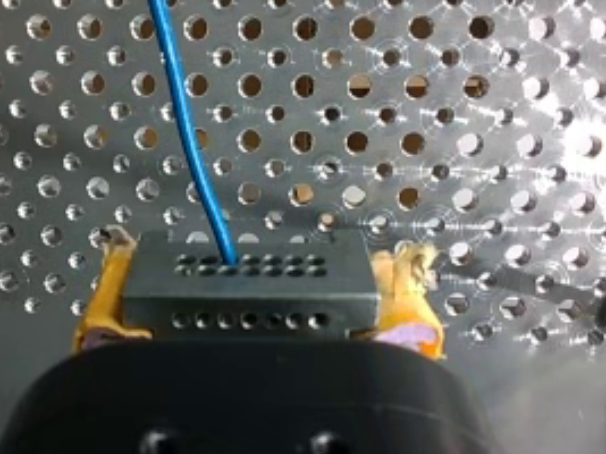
What depth would a depth sensor at the camera report for the spot at pixel <341, 71>?
25.1 cm
Depth estimate for the spot at pixel <402, 237>, please.
26.4 cm
Please report the distance between the lens and the spot at pixel <516, 64>.
25.0 cm
Camera distance of the spot at pixel <137, 41>?
25.3 cm
Tell me how far into the scene the spot at pixel <493, 287> sits, measured from the camera.
27.5 cm
Check whether the distance from the camera to the spot at pixel <568, 391> is below 10 cm.
Nope
Check whether the distance from the camera to the spot at pixel <146, 12> exceeds 50 cm.
Nope
